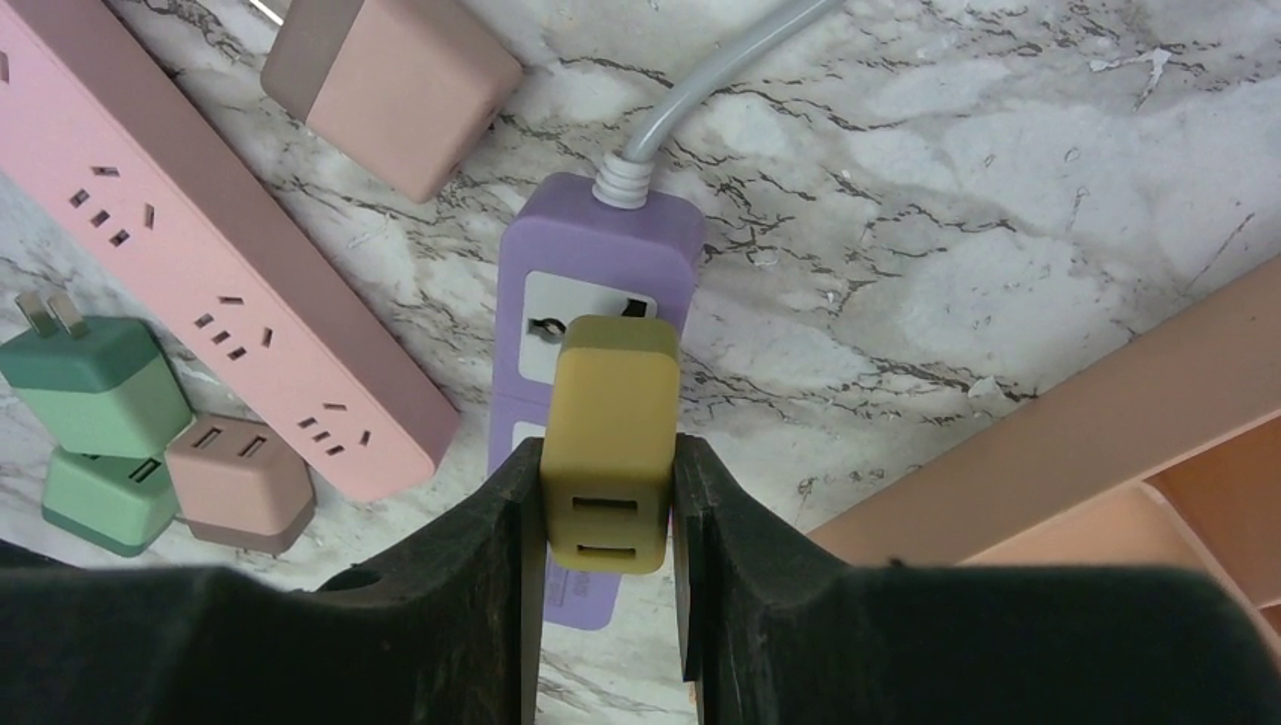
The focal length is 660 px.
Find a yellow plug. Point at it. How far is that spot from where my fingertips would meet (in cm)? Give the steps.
Where the fingertips would meet: at (615, 448), depth ≈ 14.9 cm
Yellow plug: at (615, 388), depth ≈ 13.4 cm
Ahead = object depth − fingertip depth = 13.4 − 14.9 = -1.5 cm
Right of the fingertips ≈ 0.1 cm
Down from the fingertips ≈ -1.4 cm
Straight-line distance = √(ahead² + right² + down²) = √((-1.5)² + 0.1² + (-1.4)²) = 2.1 cm
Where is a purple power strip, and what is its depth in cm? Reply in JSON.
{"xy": [580, 240], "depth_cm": 15.5}
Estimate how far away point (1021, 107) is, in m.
0.153
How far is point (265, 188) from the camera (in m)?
0.195
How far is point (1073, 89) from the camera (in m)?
0.149
